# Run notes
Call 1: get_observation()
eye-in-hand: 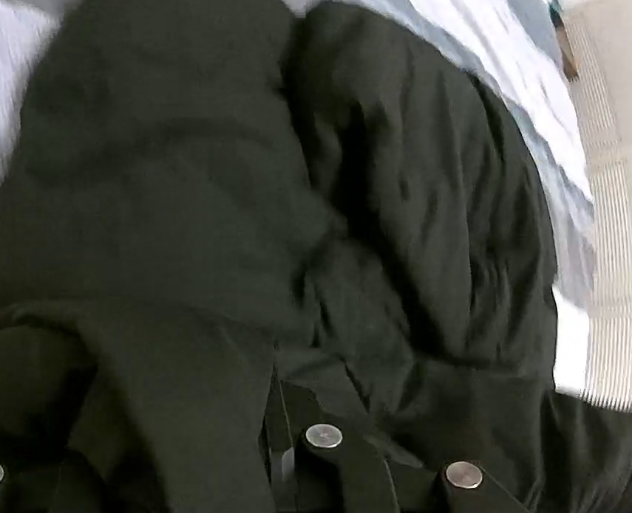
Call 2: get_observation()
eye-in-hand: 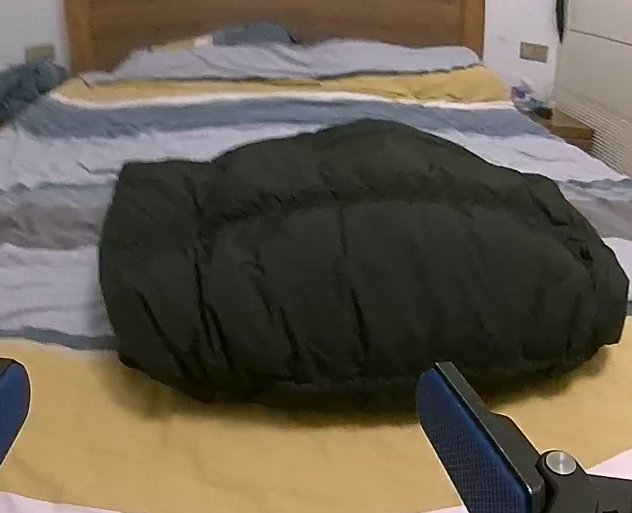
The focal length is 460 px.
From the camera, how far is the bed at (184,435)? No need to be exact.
34 cm
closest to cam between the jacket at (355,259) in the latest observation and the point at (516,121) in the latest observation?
the jacket at (355,259) in the latest observation
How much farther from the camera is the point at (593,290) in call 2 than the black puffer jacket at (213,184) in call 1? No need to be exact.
17 cm
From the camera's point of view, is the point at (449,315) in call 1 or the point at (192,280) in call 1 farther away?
the point at (449,315) in call 1
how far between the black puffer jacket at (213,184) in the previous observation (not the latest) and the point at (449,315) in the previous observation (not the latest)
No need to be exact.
16 cm
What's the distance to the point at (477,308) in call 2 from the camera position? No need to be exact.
34 cm
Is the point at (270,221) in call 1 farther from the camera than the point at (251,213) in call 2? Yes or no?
no
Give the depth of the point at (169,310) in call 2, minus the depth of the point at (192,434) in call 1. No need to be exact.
25 cm
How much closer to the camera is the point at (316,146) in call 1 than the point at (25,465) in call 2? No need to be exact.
5 cm
